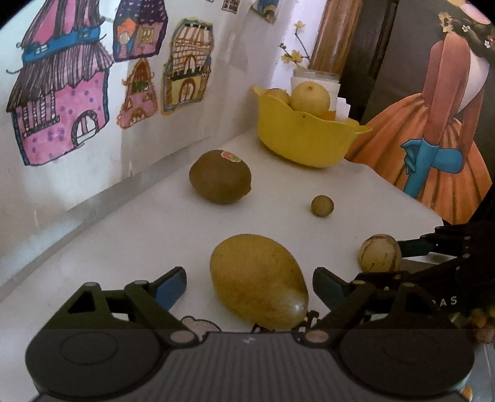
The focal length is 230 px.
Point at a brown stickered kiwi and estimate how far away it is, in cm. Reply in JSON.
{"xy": [221, 177], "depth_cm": 22.2}
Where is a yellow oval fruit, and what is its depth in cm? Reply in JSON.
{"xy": [259, 281], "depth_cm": 12.4}
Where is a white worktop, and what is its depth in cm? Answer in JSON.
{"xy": [124, 247], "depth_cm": 16.6}
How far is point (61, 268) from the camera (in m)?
0.128
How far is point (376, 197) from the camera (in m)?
0.370
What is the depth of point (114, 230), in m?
0.175
